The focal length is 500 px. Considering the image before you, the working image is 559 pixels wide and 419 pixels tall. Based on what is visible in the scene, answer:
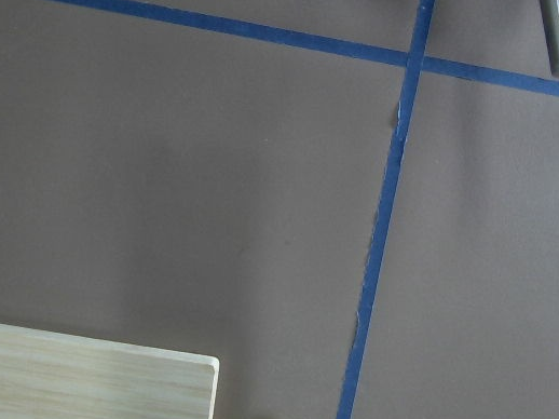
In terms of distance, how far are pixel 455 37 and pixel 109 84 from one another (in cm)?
24.1

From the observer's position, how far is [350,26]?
339 mm

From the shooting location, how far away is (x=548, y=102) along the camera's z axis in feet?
1.10

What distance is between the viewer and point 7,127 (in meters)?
0.36

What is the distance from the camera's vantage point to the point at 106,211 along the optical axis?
0.36 metres

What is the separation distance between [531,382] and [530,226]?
0.366 feet

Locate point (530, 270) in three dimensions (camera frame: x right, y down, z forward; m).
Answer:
(0.176, 0.043, 0.342)

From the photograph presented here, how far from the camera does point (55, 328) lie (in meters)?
0.36

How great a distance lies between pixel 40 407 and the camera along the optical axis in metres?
0.35

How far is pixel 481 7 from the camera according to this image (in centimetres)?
33.3

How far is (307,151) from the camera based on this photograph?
346 mm

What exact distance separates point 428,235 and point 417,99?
0.310ft

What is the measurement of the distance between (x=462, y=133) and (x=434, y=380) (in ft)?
0.57

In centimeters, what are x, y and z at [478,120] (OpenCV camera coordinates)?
(13.7, -6.1, 33.8)

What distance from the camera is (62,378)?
34.8 cm

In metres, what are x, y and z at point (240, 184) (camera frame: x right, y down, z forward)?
(-0.027, -0.018, 0.350)

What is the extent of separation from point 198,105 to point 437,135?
0.548 feet

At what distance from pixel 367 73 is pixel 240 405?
25.0cm
